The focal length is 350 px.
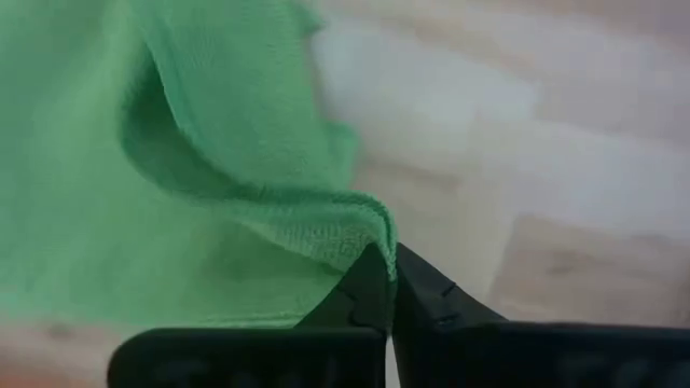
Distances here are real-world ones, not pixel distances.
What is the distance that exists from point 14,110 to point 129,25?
71 mm

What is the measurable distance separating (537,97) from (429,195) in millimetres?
66

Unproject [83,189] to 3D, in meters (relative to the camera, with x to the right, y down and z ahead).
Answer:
(-0.127, -0.003, 0.167)

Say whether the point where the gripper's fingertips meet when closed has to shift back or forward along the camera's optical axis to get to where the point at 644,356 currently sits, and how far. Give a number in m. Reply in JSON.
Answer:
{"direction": "back", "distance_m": 0.074}

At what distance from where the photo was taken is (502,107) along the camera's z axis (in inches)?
6.30

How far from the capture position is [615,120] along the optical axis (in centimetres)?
15.8

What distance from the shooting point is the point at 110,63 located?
155 millimetres

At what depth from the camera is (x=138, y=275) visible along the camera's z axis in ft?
0.55

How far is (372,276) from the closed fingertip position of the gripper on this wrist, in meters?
0.03

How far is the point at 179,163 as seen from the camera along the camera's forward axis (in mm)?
158

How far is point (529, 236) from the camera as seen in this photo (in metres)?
0.17

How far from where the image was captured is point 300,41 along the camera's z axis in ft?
0.52

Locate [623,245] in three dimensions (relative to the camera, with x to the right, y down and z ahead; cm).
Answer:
(13.2, 2.4, 16.5)

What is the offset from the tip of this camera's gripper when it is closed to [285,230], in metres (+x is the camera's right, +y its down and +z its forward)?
(-0.035, -0.005, 0.028)

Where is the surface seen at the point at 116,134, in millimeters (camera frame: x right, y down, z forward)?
(-106, -28, 160)

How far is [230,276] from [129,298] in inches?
2.04

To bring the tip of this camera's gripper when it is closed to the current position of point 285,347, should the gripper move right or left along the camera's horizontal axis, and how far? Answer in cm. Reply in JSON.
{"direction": "left", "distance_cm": 1.7}

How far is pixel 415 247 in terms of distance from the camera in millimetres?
172

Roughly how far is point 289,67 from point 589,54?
5.28 inches

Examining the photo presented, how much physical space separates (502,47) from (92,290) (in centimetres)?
22.6

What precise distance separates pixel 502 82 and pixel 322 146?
0.286 feet

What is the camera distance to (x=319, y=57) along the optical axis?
16.2 centimetres
